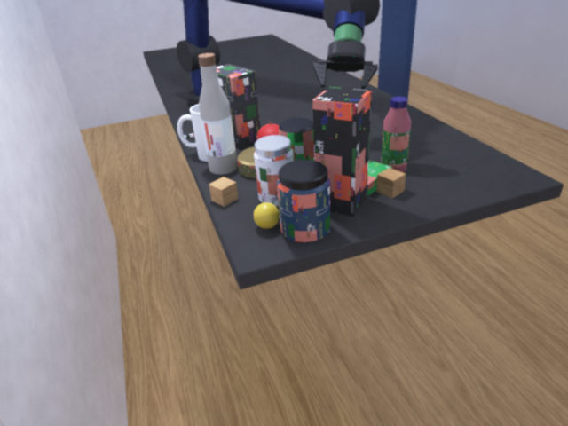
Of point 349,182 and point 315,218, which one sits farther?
point 349,182

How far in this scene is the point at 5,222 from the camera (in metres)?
0.806

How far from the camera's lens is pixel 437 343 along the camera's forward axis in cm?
164.5

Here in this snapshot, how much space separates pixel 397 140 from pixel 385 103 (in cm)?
41.4

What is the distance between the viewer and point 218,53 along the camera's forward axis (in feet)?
3.948

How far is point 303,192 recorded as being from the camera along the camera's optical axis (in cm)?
63.6

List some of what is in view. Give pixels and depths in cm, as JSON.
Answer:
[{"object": "ball", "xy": [266, 215], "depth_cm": 70.1}, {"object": "box", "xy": [343, 145], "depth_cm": 68.0}]

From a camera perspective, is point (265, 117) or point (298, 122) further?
point (265, 117)

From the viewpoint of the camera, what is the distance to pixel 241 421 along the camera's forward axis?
4.695 feet

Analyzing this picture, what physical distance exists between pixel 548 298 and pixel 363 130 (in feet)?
5.077

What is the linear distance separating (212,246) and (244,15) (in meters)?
2.464

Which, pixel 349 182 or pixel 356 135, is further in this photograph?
pixel 349 182

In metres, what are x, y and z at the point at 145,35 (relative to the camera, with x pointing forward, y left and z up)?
(3.610, 1.145, 1.460)

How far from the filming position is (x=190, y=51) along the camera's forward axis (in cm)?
115.1

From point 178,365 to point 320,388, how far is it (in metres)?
0.535

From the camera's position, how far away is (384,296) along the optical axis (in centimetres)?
186.5

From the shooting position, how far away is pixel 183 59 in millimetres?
1196

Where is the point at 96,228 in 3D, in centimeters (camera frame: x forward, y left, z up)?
(179.9, 77.1, -6.4)
